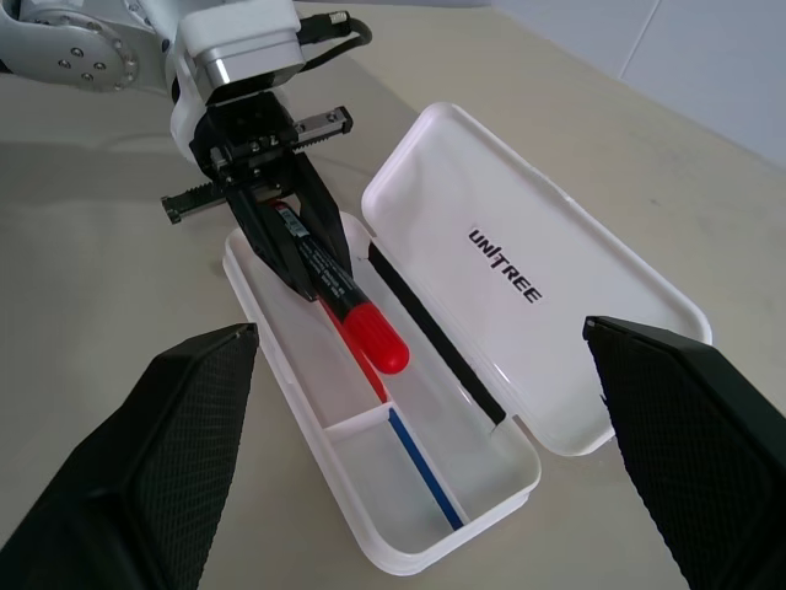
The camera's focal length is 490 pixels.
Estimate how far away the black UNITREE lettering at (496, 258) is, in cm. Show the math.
True span: about 5.0 cm
Edges: (473, 230), (533, 302)
Span in the image = sqrt((533 - 473)^2 + (302 - 230)^2) = 94 px
Distance from the camera = focal length * true span / span in the image = 490 * 5.0 / 94 = 26.1 cm
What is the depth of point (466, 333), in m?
0.254
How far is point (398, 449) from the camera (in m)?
0.217
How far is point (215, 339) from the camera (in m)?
0.086
